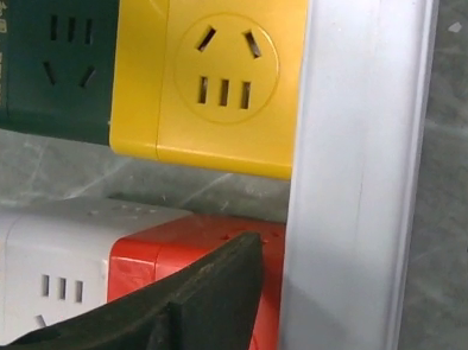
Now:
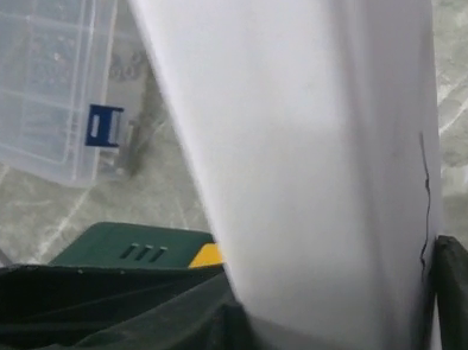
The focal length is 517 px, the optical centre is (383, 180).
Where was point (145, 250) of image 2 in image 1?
moved
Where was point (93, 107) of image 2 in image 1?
out of view
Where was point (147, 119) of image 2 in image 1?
out of view
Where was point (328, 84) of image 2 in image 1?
moved
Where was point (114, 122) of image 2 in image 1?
out of view
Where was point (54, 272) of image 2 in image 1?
moved
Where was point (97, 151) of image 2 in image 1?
out of view
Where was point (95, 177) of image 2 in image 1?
out of view
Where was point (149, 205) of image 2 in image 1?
out of view
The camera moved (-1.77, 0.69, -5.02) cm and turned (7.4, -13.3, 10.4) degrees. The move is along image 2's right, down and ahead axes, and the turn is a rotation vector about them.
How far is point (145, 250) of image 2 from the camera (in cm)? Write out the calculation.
Same point in image 1: it moved, so can't triangulate
Estimated depth: about 19.1 cm
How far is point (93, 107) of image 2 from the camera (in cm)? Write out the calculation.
Same point in image 1: out of view, so can't triangulate
Estimated depth: about 31.2 cm
